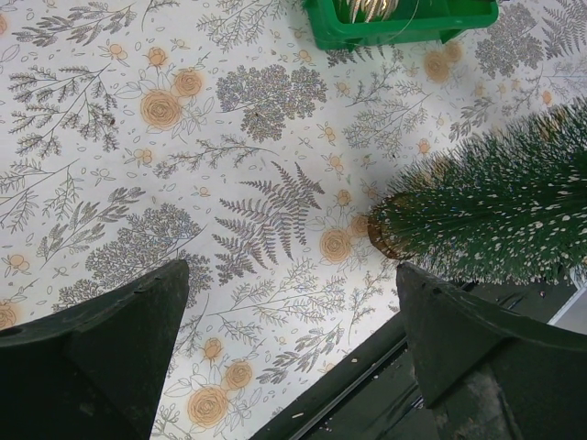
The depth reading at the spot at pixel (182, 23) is 0.378m.
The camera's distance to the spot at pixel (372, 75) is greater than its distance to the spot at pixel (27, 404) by 0.391m.
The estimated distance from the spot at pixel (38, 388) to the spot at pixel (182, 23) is 0.405m.
